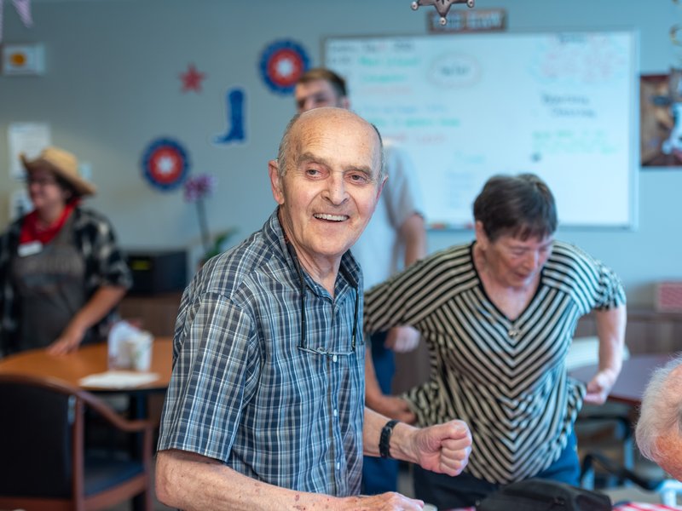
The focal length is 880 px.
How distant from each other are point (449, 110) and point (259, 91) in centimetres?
119

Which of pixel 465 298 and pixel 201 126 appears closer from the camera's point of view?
pixel 465 298

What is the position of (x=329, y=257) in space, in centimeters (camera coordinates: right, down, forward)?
(-2, 0, 150)

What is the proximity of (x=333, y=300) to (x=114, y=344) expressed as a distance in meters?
2.37

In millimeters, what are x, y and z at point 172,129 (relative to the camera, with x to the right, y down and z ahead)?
(-1074, -807, 5613)

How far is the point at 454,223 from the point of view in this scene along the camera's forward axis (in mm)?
5293

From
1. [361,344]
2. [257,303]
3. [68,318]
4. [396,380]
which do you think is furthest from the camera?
[396,380]

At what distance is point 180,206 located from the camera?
5.68m

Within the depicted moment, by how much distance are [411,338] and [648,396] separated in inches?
53.9

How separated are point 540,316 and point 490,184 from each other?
1.12 ft

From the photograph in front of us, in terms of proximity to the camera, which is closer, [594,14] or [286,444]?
[286,444]

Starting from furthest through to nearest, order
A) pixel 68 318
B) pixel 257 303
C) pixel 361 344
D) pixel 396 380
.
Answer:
pixel 396 380
pixel 68 318
pixel 361 344
pixel 257 303

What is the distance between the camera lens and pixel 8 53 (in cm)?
575

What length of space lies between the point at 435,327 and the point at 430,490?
43 centimetres

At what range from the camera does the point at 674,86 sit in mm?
3344

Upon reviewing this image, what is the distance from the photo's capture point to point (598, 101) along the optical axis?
16.8 feet

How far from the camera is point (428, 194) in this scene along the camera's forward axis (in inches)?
208

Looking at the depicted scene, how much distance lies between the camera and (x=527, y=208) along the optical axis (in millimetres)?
2031

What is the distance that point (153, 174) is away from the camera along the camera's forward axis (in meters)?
5.66

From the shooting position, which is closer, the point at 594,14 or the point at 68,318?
the point at 68,318

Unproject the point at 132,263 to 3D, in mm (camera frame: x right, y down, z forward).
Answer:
(-1265, 49, 5344)

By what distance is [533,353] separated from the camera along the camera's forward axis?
2.11 m

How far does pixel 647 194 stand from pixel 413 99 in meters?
1.48
